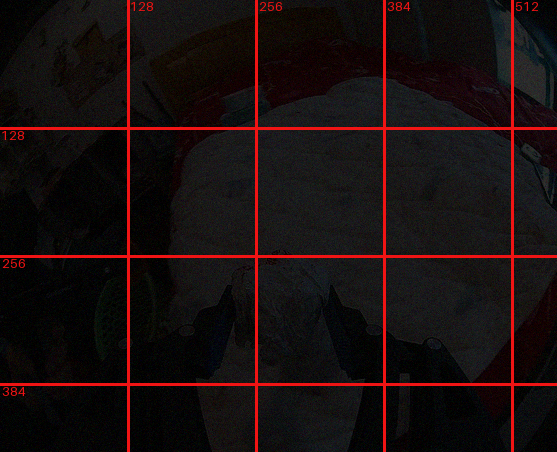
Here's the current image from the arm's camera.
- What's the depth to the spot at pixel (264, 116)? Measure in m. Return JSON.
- {"value_m": 0.525}
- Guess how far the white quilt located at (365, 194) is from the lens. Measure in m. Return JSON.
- {"value_m": 0.245}
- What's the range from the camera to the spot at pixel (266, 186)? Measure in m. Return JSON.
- {"value_m": 0.302}
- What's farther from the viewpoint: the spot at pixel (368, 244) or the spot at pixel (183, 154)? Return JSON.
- {"value": "spot at pixel (183, 154)"}
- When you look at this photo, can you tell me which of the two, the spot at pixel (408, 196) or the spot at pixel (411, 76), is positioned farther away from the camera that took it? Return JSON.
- {"value": "spot at pixel (411, 76)"}
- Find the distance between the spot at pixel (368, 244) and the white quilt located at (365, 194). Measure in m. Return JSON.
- {"value_m": 0.079}
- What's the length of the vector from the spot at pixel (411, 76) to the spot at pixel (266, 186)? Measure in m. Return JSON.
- {"value_m": 0.947}
